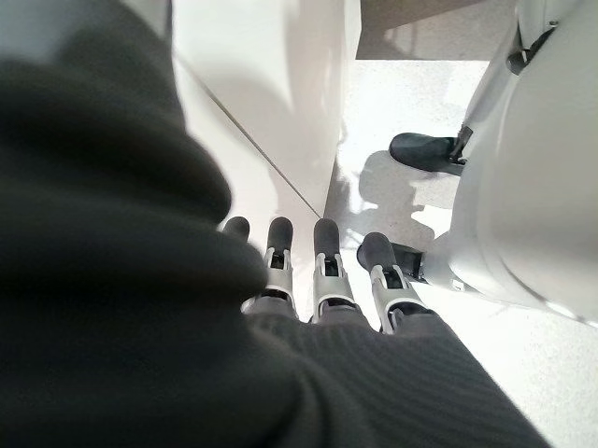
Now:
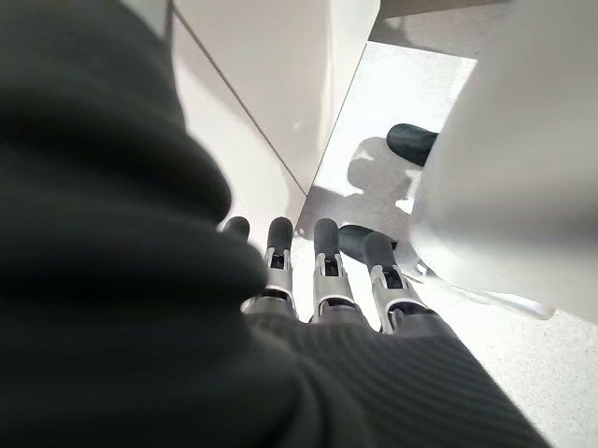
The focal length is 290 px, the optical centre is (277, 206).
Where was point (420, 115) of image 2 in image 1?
[418, 122]
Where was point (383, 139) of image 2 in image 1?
[386, 151]
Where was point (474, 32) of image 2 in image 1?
[455, 35]
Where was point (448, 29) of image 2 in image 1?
[430, 36]
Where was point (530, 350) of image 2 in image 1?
[577, 343]
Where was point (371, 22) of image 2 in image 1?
[356, 42]
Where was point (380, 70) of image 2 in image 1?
[371, 85]
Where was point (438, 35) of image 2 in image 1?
[421, 43]
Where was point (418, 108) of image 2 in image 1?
[414, 116]
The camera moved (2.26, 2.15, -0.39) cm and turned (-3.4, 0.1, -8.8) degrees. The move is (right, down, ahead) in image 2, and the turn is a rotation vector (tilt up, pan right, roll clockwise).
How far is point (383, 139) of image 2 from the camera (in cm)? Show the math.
Match in image 1: (386, 151)
Lens distortion: small
With the camera's turn undone = (386, 151) rotated by (3.4, -0.1, 8.8) degrees = (395, 151)
Parallax in x = 395 − 383 = 12 px
Pixels from centre = 395 − 277 = 118 px
Depth = (focal length × move right − pixels from centre × move ahead) ÷ parallax = (290 × 2.26 − 118 × (-0.39)) ÷ 12 = (655.4 − (-46.02)) ÷ 12 = 701.42 ÷ 12 = 58.5 cm
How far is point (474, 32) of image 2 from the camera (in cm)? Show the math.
Match in image 1: (455, 35)
Lens distortion: too large to triangulate
Estimated depth ≈ 60.9 cm
